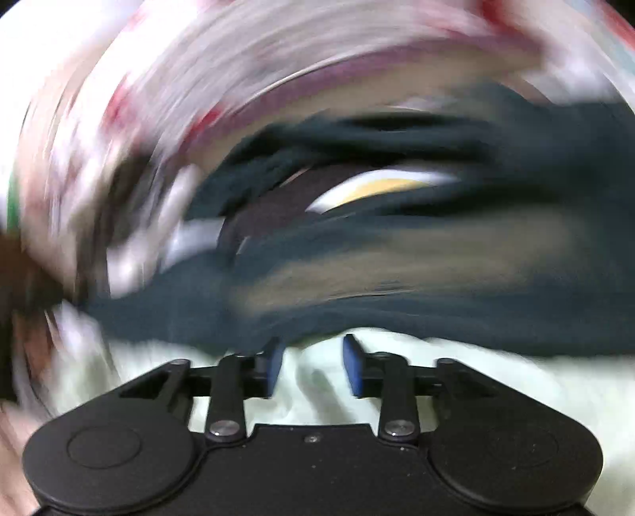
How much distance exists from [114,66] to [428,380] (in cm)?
96.5

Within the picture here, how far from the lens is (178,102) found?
1.925 ft

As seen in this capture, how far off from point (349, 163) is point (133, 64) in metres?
0.66

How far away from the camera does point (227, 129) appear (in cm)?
63.0

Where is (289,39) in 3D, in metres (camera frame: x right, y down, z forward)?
(-0.042, -0.451, 0.440)

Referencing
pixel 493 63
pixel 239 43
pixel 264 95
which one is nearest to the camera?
pixel 493 63

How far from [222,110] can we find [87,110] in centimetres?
56.2

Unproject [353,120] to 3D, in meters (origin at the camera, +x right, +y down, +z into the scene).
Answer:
(0.058, -0.207, 0.363)

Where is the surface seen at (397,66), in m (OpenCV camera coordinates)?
(0.164, -0.390, 0.442)

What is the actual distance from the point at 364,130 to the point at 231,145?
16.83 inches

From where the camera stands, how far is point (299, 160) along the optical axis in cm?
45.9

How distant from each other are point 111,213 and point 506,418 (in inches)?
28.64

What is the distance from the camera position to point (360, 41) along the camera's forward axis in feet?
1.37

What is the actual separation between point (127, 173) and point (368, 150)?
0.59 meters

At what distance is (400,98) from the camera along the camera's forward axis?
0.49 metres

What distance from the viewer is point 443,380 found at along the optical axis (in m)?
0.08

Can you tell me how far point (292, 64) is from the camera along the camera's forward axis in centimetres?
48.2

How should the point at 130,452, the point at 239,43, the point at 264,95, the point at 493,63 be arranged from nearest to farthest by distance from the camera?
the point at 130,452, the point at 493,63, the point at 239,43, the point at 264,95

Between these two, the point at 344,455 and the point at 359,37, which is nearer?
the point at 344,455

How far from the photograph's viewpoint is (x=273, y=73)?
0.51 meters

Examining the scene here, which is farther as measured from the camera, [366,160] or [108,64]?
[108,64]

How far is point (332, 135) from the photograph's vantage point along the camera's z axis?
384 mm

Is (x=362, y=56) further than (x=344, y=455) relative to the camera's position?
Yes
